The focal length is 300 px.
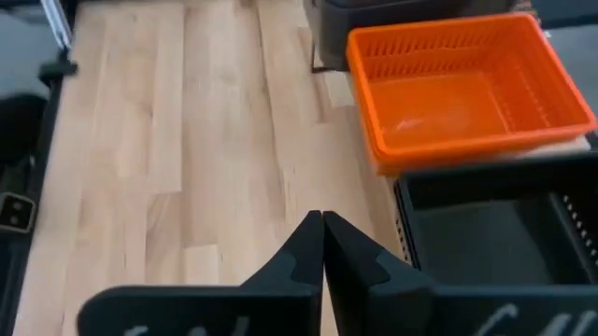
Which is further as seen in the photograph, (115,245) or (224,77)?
(224,77)

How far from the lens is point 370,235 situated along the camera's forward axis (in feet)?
1.312

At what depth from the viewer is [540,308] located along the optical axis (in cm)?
3.6

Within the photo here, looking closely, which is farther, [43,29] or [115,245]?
[43,29]

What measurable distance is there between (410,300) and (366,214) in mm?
377

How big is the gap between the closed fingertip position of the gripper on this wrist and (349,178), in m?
0.327

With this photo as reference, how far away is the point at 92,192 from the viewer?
1.384 ft

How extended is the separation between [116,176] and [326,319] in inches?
13.62

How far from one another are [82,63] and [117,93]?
9.9 cm

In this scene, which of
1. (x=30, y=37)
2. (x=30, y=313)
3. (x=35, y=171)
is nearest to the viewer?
(x=30, y=313)

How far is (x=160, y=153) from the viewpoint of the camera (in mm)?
445

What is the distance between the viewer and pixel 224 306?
3.5 centimetres

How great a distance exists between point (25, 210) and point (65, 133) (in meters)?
0.129

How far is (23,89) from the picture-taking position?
1.616 ft

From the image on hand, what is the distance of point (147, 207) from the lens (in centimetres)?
41.3

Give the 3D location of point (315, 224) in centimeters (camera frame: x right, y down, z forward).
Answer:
(0.6, 1.7, 9.3)

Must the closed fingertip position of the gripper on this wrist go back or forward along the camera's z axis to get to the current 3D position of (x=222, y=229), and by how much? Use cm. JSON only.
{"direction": "forward", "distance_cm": 29.2}

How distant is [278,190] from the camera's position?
42.2cm

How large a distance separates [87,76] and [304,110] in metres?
0.368

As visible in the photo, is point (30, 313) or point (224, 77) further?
point (224, 77)

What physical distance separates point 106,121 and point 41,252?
201mm

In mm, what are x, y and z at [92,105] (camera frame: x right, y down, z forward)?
(-326, -101, 479)

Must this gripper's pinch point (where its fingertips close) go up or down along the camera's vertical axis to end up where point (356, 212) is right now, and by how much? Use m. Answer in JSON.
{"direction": "down", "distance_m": 0.039}

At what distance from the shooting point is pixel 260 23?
546 mm

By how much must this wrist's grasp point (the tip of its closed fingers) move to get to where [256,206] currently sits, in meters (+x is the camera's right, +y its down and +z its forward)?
(-0.065, 0.032, 0.304)

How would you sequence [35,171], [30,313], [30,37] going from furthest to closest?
[30,37] → [35,171] → [30,313]

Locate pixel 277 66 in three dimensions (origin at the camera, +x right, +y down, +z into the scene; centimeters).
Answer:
(-3.1, -17.2, 50.7)
